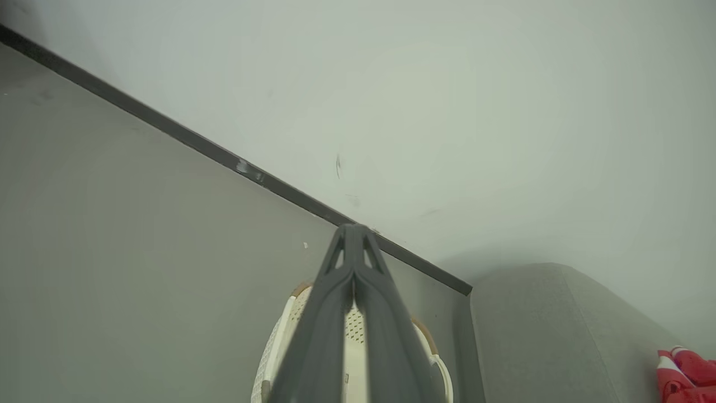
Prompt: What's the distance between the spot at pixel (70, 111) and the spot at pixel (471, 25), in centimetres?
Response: 80.2

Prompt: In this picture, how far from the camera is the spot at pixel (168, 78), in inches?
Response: 22.4

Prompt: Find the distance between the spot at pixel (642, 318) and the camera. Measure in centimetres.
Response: 54.4

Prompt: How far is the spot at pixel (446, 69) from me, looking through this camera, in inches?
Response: 18.6

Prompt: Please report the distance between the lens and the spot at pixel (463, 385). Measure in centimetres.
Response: 60.8

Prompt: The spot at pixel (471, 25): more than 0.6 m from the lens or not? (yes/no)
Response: No

